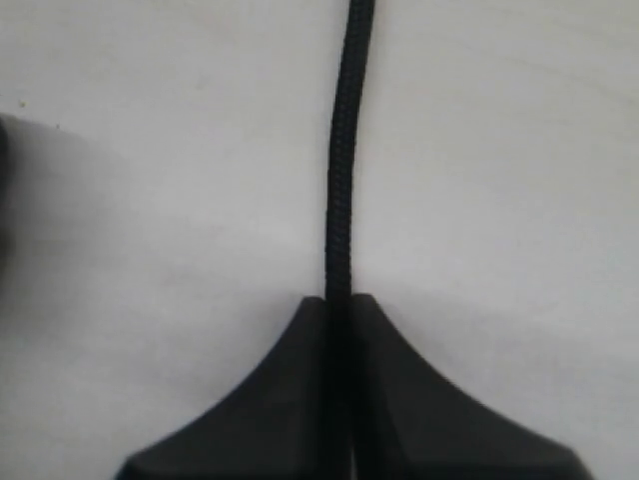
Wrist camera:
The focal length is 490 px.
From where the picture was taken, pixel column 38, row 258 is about 0.124 m away.
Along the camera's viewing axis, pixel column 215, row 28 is 0.135 m out.
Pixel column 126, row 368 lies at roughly 0.118 m from the camera.
